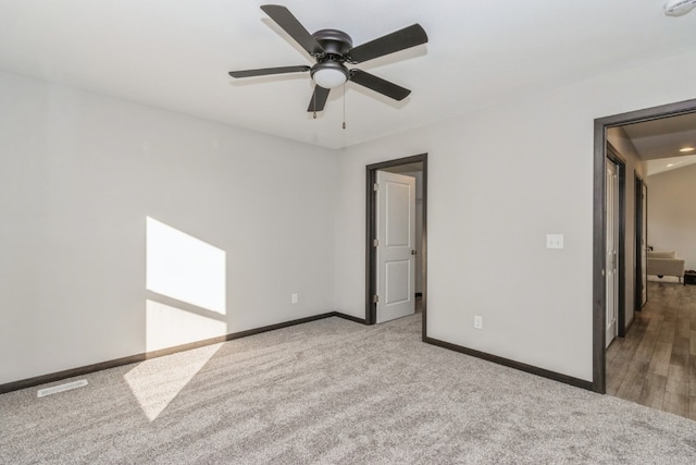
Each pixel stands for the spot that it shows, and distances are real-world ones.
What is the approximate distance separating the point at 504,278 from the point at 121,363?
3.51m

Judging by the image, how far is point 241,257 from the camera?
3895mm

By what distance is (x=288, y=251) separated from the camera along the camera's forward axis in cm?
434

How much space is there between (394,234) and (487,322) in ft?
5.87

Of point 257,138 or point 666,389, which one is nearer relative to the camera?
point 666,389

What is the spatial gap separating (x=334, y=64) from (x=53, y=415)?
281 centimetres

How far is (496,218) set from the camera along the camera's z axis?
3.18m

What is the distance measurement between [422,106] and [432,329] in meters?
2.26

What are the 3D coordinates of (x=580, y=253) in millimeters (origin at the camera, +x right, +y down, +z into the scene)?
(1817, 162, 2697)

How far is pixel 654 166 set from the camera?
25.3 ft

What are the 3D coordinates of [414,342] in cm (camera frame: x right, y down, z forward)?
(72, 118, 372)

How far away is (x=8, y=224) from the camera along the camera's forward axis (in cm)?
256

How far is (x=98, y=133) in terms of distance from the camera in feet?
9.70

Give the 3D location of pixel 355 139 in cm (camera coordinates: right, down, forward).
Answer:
(9, -119, 443)

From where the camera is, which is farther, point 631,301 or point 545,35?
point 631,301

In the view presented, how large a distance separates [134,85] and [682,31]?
3766 millimetres

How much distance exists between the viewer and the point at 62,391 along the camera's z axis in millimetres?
2566

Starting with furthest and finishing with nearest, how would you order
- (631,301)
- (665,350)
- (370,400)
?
(631,301), (665,350), (370,400)

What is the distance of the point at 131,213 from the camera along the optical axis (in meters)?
3.12

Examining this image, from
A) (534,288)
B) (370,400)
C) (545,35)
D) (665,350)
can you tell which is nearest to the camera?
(545,35)

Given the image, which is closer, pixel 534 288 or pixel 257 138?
pixel 534 288

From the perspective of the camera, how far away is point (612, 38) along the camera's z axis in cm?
211

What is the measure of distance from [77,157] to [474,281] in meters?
3.66
